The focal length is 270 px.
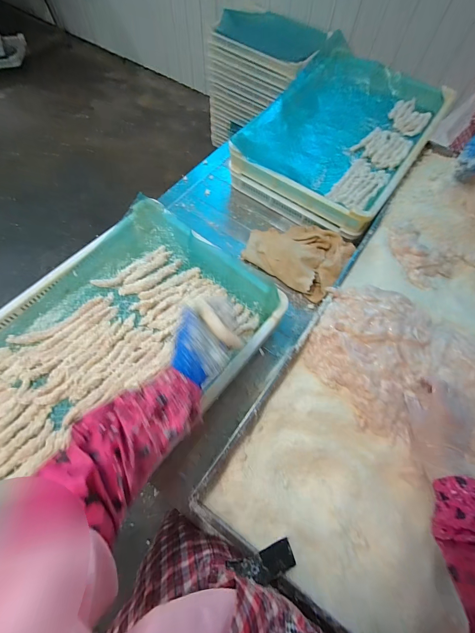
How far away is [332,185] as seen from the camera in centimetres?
69.0

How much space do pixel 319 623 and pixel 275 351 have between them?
400 millimetres

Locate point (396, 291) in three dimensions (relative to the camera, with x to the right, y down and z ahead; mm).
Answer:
(329, -51, 565)

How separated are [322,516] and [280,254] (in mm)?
511

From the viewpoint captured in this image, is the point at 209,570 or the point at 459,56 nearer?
the point at 209,570

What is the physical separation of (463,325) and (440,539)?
39.6 cm

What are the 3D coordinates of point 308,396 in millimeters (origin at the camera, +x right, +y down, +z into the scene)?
(128, 143, 486)

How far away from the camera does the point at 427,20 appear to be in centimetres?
139.5

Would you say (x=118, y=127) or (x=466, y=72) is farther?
(x=118, y=127)

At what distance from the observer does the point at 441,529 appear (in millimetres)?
330

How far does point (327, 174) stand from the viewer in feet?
2.333

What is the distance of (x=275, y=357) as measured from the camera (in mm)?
581

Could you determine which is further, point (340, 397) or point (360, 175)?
point (360, 175)

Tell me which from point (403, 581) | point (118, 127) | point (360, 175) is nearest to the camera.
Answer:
point (403, 581)

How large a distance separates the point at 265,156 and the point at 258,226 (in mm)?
172

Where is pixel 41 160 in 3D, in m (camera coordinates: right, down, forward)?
(-1.437, -1.142, 1.993)

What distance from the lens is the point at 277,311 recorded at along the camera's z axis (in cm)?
48.9

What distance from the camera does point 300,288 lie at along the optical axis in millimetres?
619

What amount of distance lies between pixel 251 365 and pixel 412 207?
0.556 meters

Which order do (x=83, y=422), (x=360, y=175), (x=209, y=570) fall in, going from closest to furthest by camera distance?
1. (x=83, y=422)
2. (x=209, y=570)
3. (x=360, y=175)

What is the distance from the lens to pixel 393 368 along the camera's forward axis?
0.476 m

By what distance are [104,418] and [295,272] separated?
478mm

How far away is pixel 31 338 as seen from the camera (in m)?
0.511
